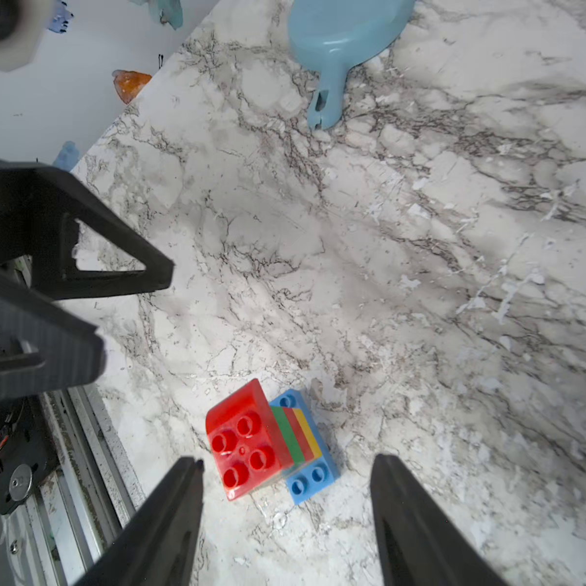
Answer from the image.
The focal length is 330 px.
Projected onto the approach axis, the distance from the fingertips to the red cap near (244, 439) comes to 2.2 inches.
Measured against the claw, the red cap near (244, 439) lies left.
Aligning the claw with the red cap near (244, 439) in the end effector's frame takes 0.7 inches to the left and 1.9 inches down.
